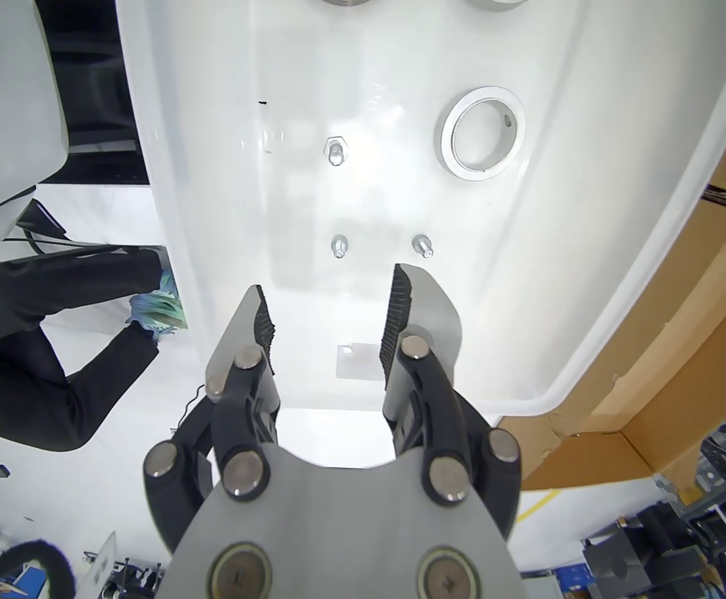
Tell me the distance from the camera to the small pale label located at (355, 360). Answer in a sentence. In camera coordinates, the small pale label located at (355, 360) has a depth of 17.7 cm.
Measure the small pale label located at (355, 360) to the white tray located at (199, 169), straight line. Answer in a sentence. The distance separating the small pale label located at (355, 360) and the white tray located at (199, 169) is roughly 15.8 cm.
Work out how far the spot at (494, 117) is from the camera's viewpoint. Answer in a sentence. From where the picture was taken, the spot at (494, 117) is about 15.6 cm away.
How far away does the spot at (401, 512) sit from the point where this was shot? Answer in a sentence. Looking through the camera, the spot at (401, 512) is about 5.2 cm away.
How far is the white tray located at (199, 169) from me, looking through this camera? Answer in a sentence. By my estimate, the white tray located at (199, 169) is 17.2 cm from the camera.
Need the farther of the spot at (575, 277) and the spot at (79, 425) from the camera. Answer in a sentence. Depth comparison of the spot at (575, 277) and the spot at (79, 425): the farther is the spot at (79, 425).
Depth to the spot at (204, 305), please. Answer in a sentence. From where the picture was taken, the spot at (204, 305) is about 12.1 cm away.
